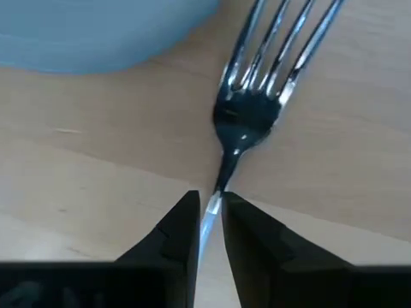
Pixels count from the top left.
For the spot at pixel [109, 221] versus the spot at pixel [254, 88], closer to the camera is the spot at pixel [254, 88].
The fork @ [258, 89] sits 0.10 m from the camera.
The range from the camera to the spot at pixel [160, 242] is 0.06 m.
Between the spot at pixel [347, 79] and the spot at pixel [21, 217], the one that lies farther from the camera is the spot at pixel [21, 217].
The depth of the spot at pixel [175, 141] is 0.11 m.
The segment joining the spot at pixel [109, 221] and the fork @ [258, 89] has a length of 0.09 m.
